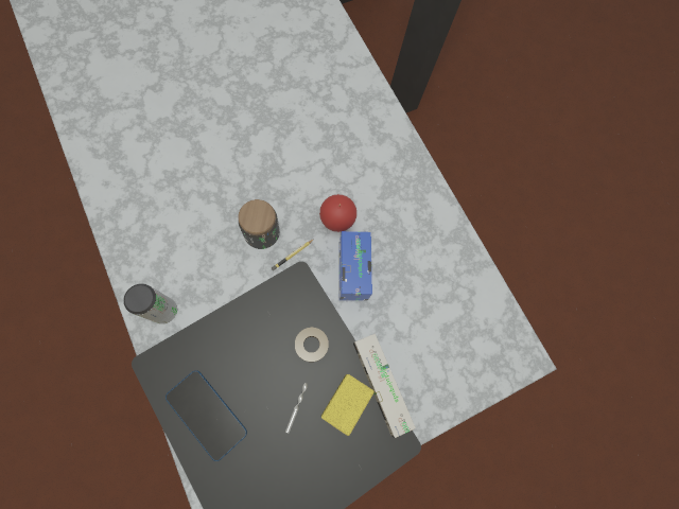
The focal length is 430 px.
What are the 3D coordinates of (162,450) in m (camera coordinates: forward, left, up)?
(1.476, 0.610, -0.676)

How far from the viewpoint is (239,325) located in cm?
84.7

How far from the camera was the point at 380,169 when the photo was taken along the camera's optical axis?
0.969 meters

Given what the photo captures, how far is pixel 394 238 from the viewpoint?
0.925 metres

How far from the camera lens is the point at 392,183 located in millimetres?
961

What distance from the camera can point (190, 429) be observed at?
30.72 inches

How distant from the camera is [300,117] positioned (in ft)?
3.254

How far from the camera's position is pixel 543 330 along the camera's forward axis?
5.556 ft

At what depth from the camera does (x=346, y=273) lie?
82.0cm

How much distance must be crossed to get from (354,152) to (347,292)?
1.143 feet

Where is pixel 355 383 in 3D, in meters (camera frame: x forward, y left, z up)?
(0.797, -0.031, -0.240)

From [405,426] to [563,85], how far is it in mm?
1932

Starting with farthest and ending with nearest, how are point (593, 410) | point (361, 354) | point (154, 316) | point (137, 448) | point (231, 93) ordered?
point (593, 410) → point (137, 448) → point (231, 93) → point (361, 354) → point (154, 316)

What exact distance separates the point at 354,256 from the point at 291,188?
0.753 feet

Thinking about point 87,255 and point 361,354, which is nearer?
point 361,354

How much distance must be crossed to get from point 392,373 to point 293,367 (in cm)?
19.1

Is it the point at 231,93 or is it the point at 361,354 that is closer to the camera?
the point at 361,354
